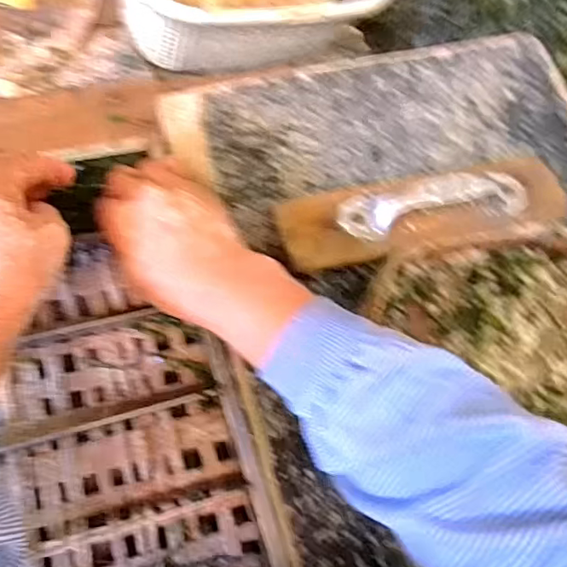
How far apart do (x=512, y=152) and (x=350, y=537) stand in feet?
1.067

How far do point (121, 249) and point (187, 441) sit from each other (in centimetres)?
13.6

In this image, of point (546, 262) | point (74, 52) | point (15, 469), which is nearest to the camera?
point (15, 469)

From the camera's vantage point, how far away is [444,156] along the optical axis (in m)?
0.442

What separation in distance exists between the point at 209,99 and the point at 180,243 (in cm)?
15.0

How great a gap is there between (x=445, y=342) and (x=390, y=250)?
0.243ft

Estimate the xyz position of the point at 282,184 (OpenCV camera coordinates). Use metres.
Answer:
(-0.003, -0.073, 0.399)

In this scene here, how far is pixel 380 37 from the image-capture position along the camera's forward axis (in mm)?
679

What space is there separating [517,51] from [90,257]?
407 mm

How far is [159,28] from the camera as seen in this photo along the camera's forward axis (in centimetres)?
44.6

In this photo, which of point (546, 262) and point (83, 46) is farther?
point (83, 46)

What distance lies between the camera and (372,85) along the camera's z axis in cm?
44.6

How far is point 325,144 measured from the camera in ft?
1.367

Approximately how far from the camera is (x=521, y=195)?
41.8 centimetres

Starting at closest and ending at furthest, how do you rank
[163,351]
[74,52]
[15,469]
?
[15,469]
[163,351]
[74,52]

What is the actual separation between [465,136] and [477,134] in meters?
0.014

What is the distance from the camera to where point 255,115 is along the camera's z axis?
409 millimetres

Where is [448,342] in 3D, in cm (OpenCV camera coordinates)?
(11.0, 4.0, 38.1)

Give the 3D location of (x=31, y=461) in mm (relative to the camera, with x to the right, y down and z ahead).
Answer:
(-161, 113, 325)

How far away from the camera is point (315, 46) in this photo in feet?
1.726

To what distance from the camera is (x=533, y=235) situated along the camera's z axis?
0.406 m

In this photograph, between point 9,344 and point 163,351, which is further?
point 163,351

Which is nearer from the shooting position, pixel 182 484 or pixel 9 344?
pixel 9 344
